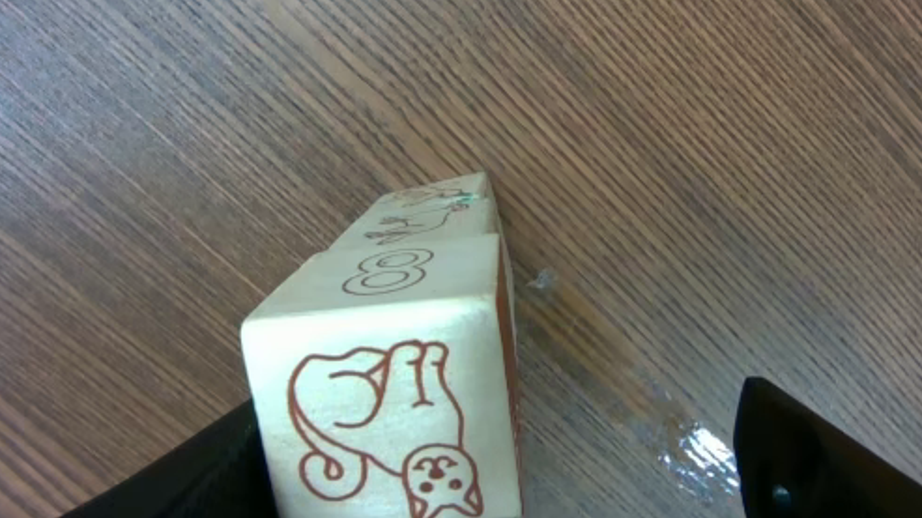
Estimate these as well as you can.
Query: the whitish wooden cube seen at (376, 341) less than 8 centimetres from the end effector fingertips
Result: Yep
